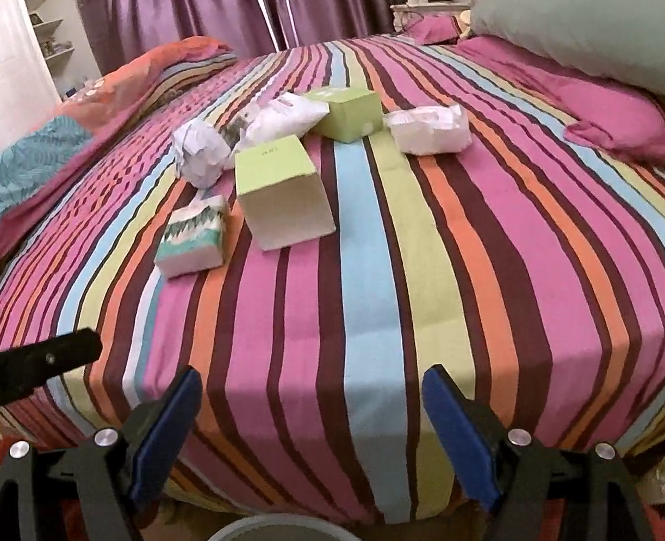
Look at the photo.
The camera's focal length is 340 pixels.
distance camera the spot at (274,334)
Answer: 7.5 inches
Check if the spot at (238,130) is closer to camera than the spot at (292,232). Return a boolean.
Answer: False
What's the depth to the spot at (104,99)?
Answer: 25.6 inches
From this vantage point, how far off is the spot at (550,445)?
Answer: 7.0 inches
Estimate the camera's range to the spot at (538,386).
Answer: 5.9 inches
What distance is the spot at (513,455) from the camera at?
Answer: 2.5 inches
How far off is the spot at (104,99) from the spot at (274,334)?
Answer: 34.8 inches
